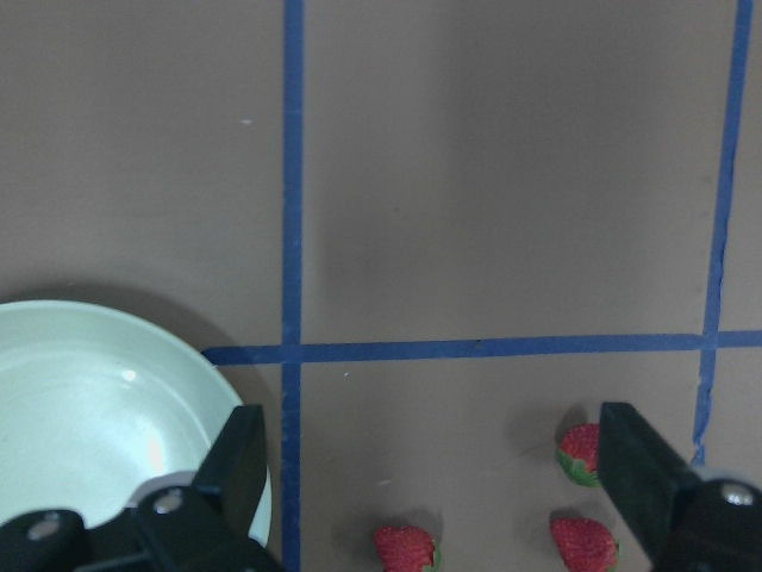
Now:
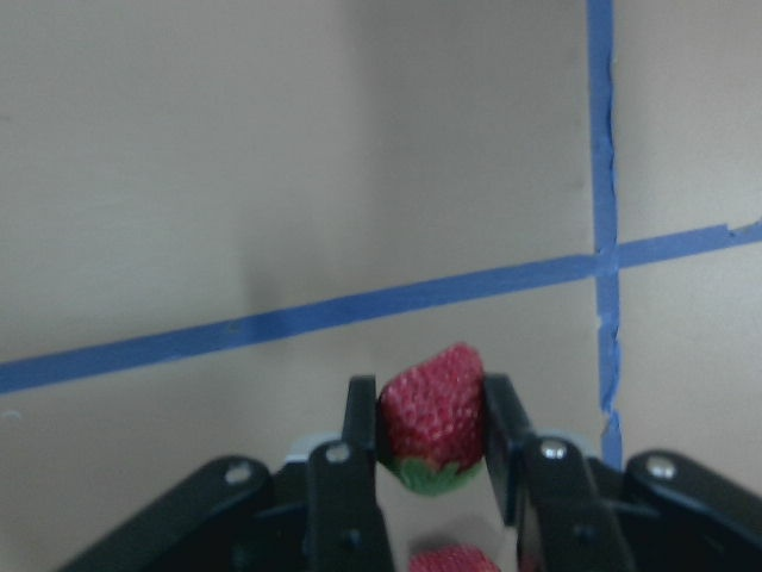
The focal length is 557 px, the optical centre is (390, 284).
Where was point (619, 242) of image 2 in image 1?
[719, 330]
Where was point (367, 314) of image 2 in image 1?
[558, 349]
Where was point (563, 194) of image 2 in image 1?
[688, 295]
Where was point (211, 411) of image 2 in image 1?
[456, 393]
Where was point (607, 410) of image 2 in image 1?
[697, 443]
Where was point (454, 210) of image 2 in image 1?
[620, 294]
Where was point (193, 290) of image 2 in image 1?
[464, 318]
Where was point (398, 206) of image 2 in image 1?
[588, 287]
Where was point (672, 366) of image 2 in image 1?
[745, 420]
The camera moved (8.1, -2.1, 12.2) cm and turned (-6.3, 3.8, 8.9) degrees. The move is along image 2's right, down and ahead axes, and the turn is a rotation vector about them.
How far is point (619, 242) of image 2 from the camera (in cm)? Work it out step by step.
In image 1: (719, 330)
Lens distortion: small
Corrected for the turn = (719, 330) rotated by (6.3, -3.8, -8.9) degrees = (670, 221)
Shift in x = 670 - 619 = 51 px
Pixels from centre = 670 - 390 = 280 px
Depth = (focal length * move right - pixels from centre * move ahead) / shift = (557 * 8.1 - 280 * 12.2) / 51 = (4511.7 - 3416) / 51 = 1095.7 / 51 = 21.5 cm
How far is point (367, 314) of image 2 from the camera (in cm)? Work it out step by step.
In image 1: (558, 349)
Lens distortion: small
Corrected for the turn = (558, 349) rotated by (6.3, -3.8, -8.9) degrees = (521, 264)
Shift in x = 521 - 367 = 154 px
Pixels from centre = 521 - 390 = 131 px
Depth = (focal length * move right - pixels from centre * move ahead) / shift = (557 * 8.1 - 131 * 12.2) / 154 = (4511.7 - 1598.2) / 154 = 2913.5 / 154 = 18.9 cm
